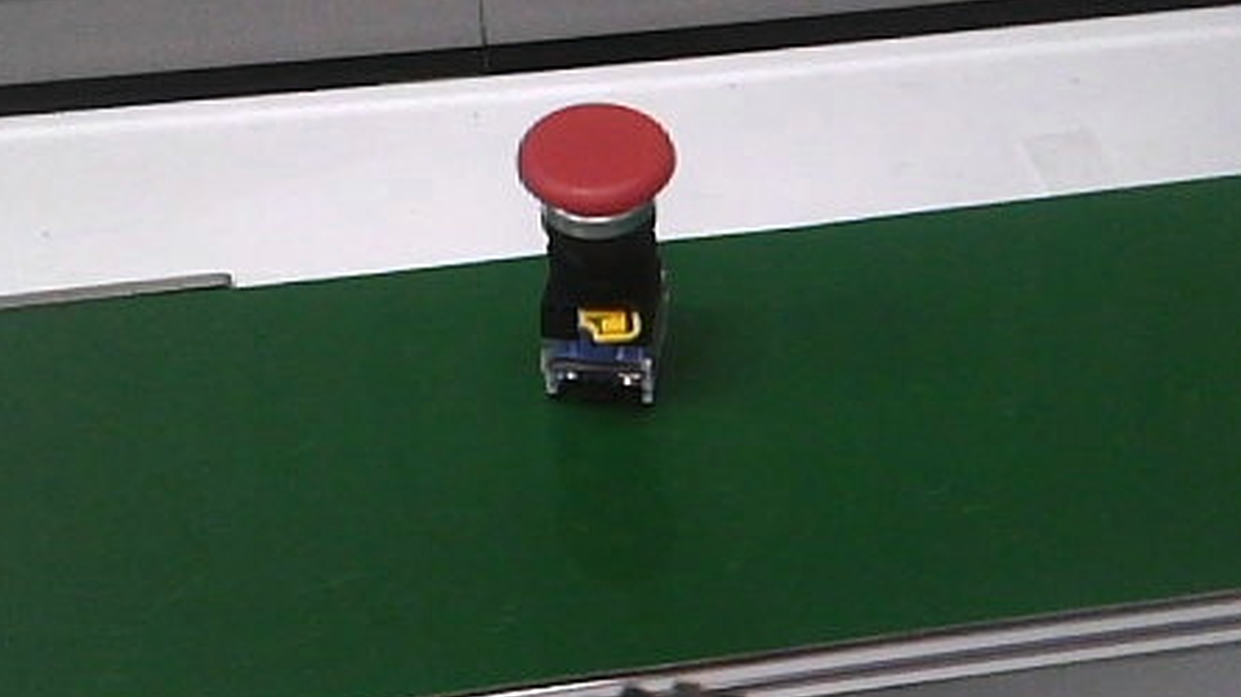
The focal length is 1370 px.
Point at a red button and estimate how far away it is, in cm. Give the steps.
Pixel: (595, 160)
Edge pixels: (520, 160), (676, 160)
Apparent size = 676 - 520 = 156 px
True size ≈ 3.7 cm
Distance from the camera = focal length · true size / apparent size = 1370 · 3.7 / 156 = 32.5 cm
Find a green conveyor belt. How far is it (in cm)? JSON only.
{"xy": [294, 500], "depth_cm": 35.6}
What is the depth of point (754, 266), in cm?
41.0
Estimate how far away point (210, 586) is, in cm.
33.8
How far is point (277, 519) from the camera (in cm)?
35.2
